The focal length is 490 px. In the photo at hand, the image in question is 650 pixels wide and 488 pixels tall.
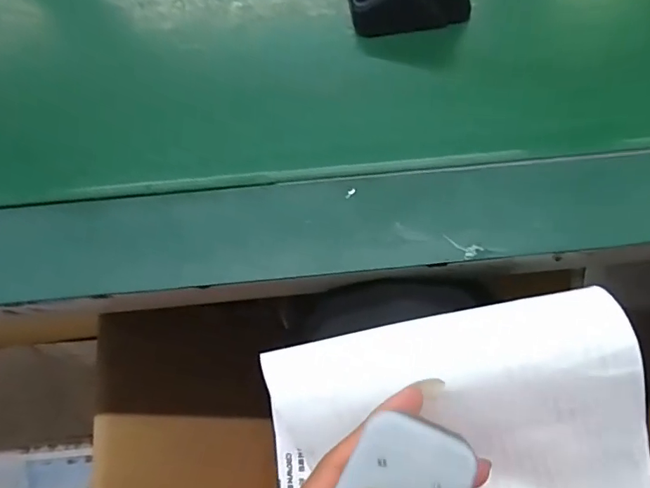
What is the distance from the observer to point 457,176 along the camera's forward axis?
268 millimetres

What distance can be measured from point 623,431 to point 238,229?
23.3 cm

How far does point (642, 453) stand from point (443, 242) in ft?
0.51

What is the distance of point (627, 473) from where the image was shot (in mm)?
230

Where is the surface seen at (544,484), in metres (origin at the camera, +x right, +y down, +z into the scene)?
(0.116, 0.128, 0.234)

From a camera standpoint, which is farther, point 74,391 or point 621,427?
point 74,391

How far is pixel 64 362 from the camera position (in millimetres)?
746

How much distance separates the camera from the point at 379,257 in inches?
10.52

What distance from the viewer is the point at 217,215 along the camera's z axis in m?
0.29

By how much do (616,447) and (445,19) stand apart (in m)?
0.26

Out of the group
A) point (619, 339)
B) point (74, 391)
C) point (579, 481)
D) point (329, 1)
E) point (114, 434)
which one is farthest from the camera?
point (74, 391)

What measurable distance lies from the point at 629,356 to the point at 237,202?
21.6 cm

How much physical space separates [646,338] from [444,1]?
2.818ft

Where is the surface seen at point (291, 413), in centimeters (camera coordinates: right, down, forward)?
(-1.4, 7.8, 22.5)

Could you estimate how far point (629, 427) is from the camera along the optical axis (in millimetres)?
222

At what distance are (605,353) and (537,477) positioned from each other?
0.08 m

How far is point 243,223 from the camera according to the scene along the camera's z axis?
28.5cm

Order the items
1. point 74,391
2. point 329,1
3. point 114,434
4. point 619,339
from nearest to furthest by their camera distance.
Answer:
point 619,339, point 329,1, point 114,434, point 74,391

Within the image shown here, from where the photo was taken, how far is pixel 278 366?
22.8 centimetres

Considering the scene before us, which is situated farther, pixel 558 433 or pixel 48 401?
pixel 48 401

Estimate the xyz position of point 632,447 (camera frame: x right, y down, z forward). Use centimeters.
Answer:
(16.1, 10.7, 22.6)

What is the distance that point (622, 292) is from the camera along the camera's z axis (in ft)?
2.75

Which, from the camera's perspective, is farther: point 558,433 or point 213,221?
point 213,221
